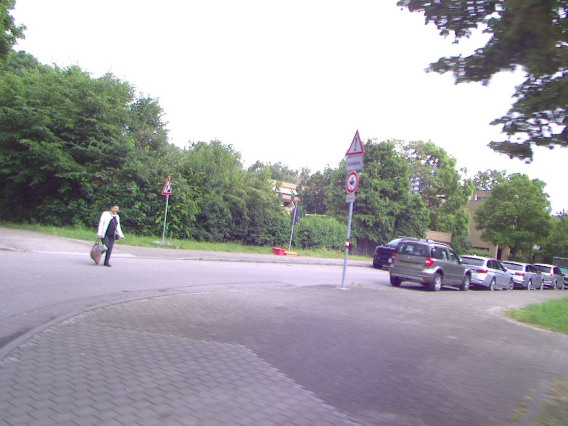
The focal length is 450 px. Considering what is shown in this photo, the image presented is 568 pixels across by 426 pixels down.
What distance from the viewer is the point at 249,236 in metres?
28.1

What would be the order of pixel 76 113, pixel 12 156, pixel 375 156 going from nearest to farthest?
pixel 12 156
pixel 76 113
pixel 375 156

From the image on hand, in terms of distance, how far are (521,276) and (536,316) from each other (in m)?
16.1

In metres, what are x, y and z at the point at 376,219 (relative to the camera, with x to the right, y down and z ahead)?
(7.49, 0.51, 36.33)

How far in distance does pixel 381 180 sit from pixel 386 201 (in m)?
1.80

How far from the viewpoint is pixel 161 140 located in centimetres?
2354

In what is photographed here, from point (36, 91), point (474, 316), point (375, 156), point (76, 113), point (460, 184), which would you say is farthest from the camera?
point (460, 184)

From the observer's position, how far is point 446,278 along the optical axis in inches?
614

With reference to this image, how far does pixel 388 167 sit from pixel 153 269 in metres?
28.0

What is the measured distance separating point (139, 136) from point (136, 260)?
32.4ft

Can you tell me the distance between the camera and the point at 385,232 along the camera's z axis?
37.3 m

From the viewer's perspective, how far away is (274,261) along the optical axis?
782 inches

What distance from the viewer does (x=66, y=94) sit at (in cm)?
2237

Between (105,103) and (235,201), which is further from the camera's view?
(235,201)

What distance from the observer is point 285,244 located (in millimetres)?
29559

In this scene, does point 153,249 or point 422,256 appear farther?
point 153,249

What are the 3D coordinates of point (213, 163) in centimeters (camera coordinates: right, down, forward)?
(-366, -248, 2455)

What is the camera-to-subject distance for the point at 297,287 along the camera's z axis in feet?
41.0

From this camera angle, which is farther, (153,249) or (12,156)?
(12,156)

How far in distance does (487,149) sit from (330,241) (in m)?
27.1

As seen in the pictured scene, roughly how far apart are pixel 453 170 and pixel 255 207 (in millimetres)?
44641

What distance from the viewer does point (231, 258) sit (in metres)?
18.6

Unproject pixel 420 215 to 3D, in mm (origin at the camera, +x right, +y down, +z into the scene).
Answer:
(12498, 190, 40740)
